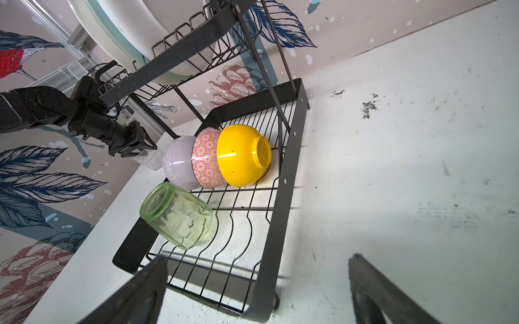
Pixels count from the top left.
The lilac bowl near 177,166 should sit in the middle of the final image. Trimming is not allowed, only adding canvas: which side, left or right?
left
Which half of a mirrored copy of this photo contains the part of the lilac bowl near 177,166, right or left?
right
